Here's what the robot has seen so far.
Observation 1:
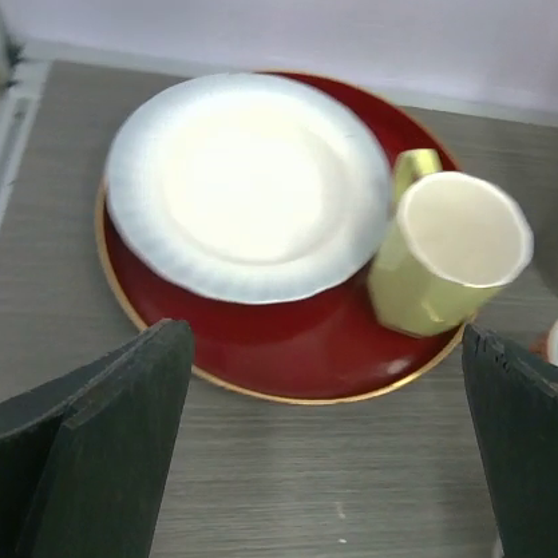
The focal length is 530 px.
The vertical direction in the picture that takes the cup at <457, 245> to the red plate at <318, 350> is down.
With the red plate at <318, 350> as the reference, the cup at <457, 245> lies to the right in the picture.
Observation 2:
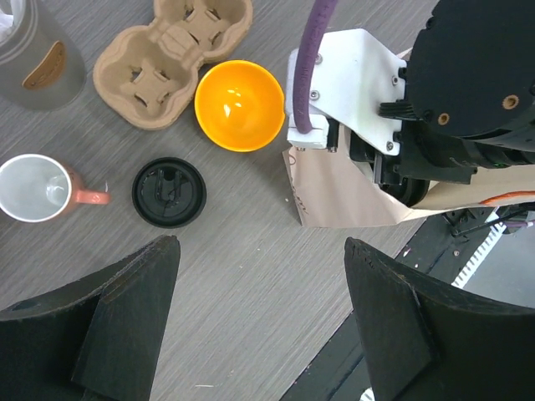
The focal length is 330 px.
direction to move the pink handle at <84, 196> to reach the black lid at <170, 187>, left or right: right
